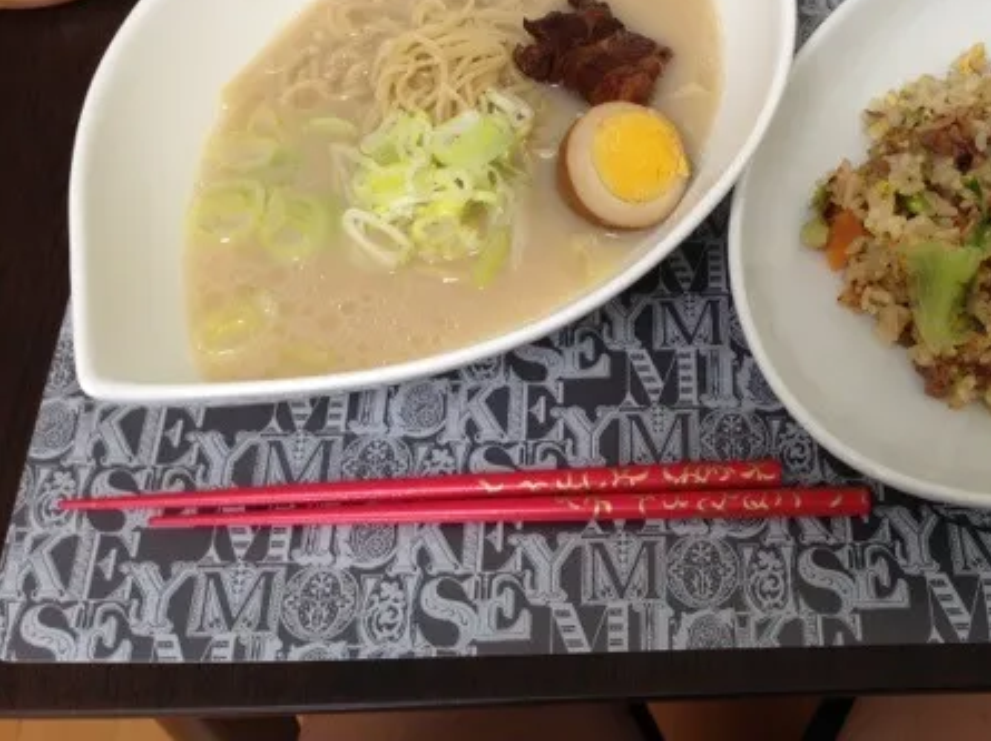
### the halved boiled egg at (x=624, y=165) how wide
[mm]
42mm

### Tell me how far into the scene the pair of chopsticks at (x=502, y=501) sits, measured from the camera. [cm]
56cm

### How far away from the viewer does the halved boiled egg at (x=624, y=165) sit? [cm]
58cm

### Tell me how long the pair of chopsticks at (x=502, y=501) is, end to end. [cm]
24cm

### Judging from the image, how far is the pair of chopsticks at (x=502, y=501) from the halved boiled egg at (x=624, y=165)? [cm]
11cm

